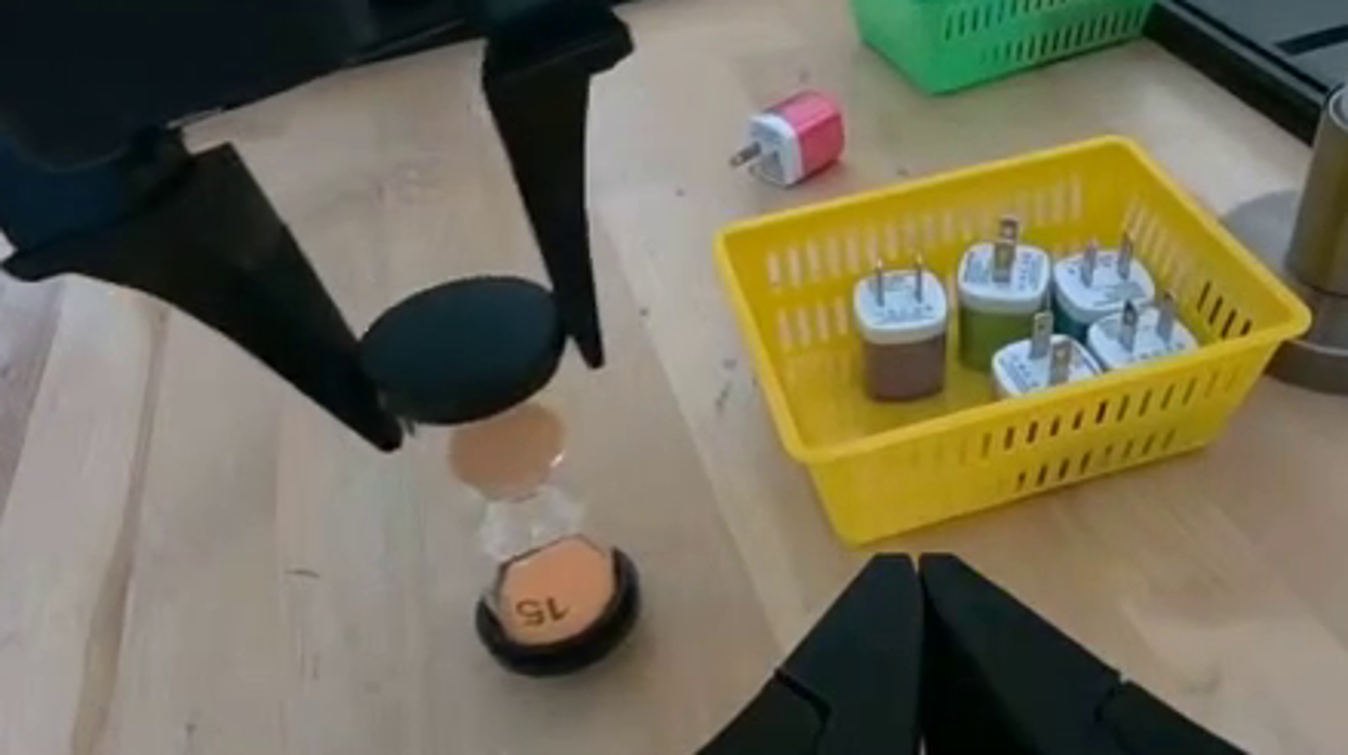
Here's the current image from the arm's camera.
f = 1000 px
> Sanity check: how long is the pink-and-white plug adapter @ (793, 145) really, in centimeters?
4.8
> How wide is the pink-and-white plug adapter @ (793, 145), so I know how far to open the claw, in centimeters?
3.3
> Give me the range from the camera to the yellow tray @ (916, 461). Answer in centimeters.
27.3
